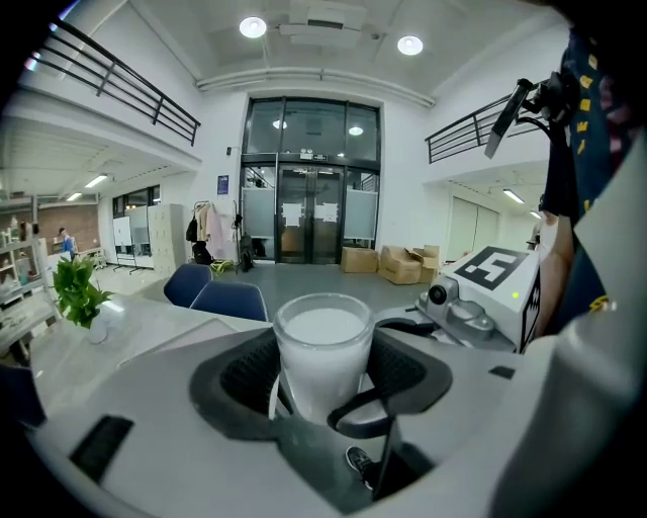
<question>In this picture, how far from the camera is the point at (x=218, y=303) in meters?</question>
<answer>0.62 m.</answer>
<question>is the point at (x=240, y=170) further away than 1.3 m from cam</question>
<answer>Yes.</answer>
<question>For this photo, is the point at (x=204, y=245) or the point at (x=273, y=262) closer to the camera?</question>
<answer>The point at (x=204, y=245).</answer>
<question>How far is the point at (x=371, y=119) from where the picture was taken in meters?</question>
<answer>3.37 m.</answer>
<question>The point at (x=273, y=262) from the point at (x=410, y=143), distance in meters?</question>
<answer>4.95 m.</answer>
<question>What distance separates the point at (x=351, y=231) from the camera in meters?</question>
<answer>3.98 m.</answer>
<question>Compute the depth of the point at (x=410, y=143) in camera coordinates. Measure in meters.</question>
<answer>3.26 m.</answer>
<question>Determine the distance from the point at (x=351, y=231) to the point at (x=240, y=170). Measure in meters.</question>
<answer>3.26 m.</answer>
